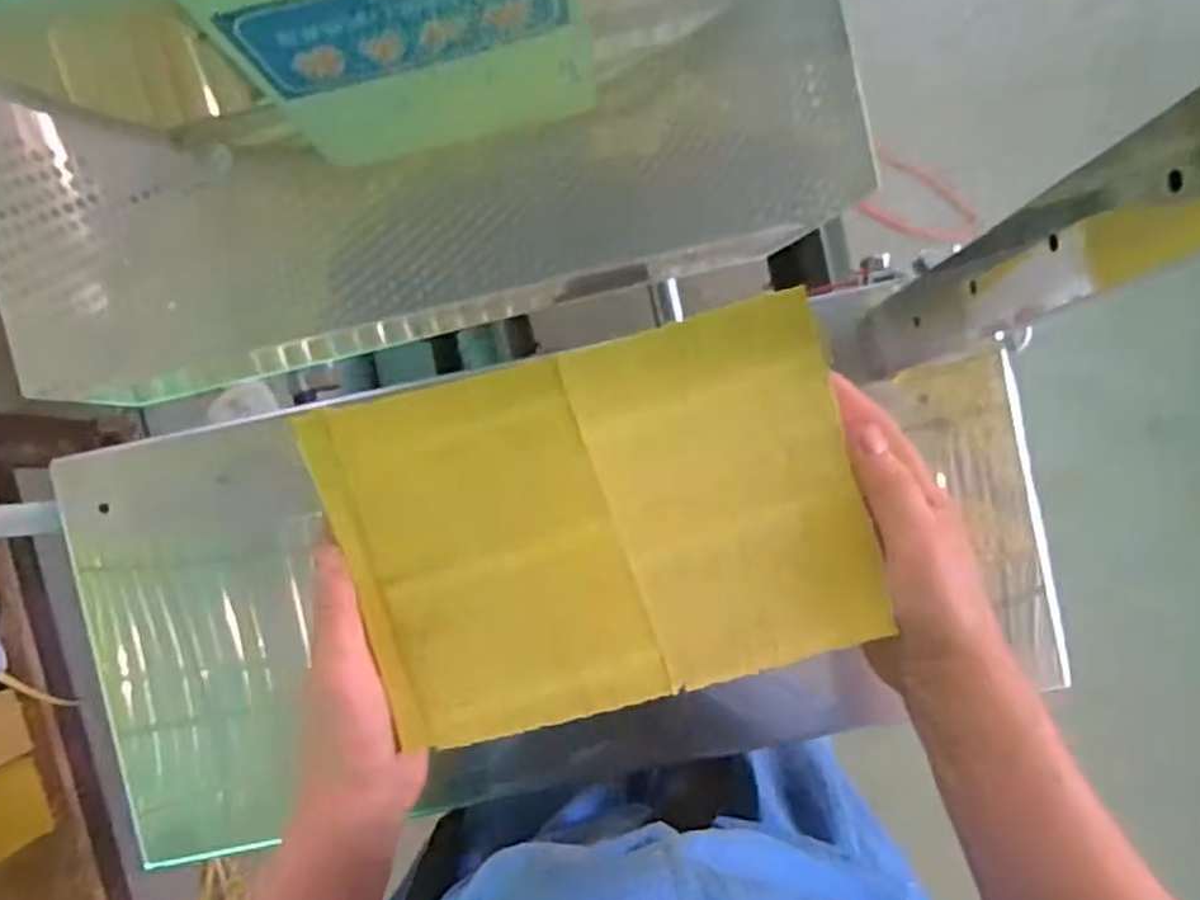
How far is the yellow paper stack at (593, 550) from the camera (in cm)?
36.4
